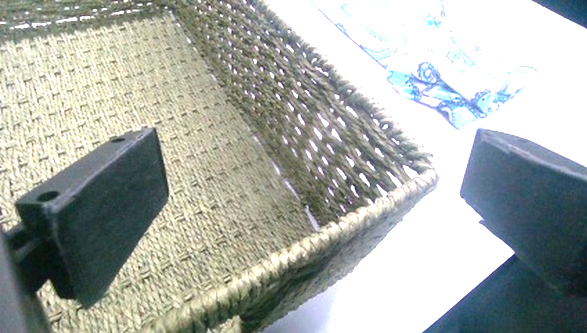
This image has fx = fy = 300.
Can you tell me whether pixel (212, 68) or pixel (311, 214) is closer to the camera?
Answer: pixel (311, 214)
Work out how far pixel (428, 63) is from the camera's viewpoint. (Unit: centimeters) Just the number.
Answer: 31.5
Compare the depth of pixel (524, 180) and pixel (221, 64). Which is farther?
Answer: pixel (221, 64)
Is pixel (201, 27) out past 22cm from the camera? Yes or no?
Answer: Yes.
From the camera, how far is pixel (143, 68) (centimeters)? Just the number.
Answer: 30.1
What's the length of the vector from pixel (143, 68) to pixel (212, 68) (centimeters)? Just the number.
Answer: 6.8
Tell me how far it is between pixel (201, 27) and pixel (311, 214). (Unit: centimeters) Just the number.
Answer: 21.1
